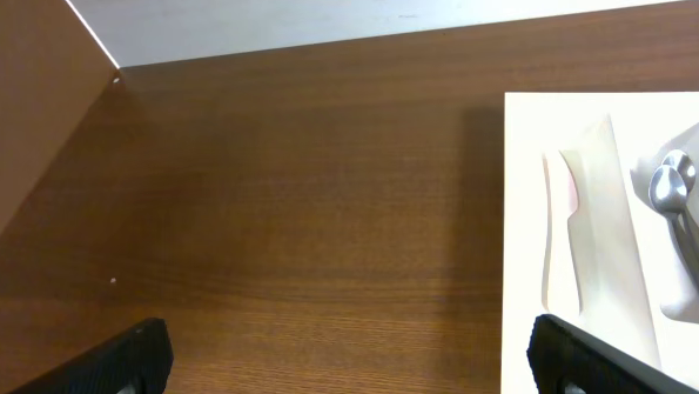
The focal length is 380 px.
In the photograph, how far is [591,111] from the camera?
353mm

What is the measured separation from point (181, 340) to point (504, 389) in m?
0.28

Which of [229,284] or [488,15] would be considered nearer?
[229,284]

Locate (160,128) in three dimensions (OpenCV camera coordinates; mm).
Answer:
(-271, -98, 548)

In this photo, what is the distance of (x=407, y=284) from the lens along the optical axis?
0.34 metres

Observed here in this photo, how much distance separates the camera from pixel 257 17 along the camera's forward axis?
0.57 meters

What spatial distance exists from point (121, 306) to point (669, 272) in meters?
0.50

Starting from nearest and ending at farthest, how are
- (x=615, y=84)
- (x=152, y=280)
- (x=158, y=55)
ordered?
(x=152, y=280) → (x=615, y=84) → (x=158, y=55)

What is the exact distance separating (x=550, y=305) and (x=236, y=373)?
0.871 ft

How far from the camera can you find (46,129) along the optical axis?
54.7cm

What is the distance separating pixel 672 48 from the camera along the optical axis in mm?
442

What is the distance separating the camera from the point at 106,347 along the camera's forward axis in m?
0.07

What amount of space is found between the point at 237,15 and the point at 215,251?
1.210 feet

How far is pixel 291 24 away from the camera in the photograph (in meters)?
0.57

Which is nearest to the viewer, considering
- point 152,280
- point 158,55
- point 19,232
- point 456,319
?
point 456,319

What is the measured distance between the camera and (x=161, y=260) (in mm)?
408

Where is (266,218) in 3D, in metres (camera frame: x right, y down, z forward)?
(-0.090, 0.023, 0.413)

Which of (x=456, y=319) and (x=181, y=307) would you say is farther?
(x=181, y=307)

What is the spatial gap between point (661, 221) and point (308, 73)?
44.9 cm

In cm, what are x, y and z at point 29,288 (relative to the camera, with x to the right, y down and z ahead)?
(-35.6, 10.2, 42.2)

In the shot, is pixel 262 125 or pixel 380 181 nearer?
pixel 380 181

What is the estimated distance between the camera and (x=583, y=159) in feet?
1.19

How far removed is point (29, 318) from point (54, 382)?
452 mm
